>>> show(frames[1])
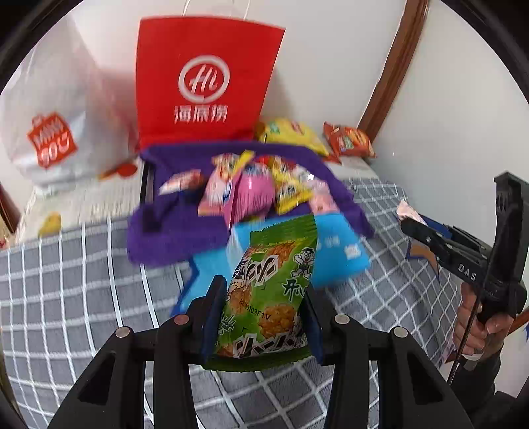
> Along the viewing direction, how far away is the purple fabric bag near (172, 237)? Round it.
0.20 m
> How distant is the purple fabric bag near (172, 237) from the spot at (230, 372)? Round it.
0.15 m
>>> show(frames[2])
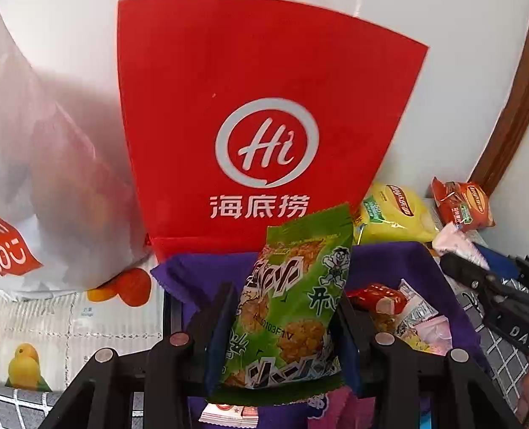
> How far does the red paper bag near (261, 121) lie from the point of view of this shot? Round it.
0.19 m
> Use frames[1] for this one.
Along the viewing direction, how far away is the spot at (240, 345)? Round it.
0.08 m
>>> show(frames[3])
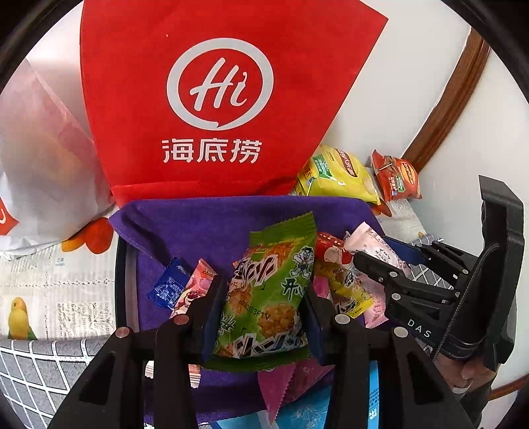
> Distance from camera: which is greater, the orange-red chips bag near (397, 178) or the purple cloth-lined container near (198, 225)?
The orange-red chips bag
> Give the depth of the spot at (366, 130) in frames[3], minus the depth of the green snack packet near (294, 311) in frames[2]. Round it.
0.29 m
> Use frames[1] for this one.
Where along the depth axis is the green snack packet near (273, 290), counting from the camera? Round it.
0.09 m
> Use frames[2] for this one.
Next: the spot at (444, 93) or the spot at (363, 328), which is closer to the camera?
The spot at (363, 328)
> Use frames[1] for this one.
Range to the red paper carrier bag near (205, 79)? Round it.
0.25 m
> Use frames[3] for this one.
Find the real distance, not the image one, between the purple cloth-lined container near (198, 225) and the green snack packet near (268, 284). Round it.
0.15 m
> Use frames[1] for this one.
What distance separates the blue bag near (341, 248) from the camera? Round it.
0.22 m
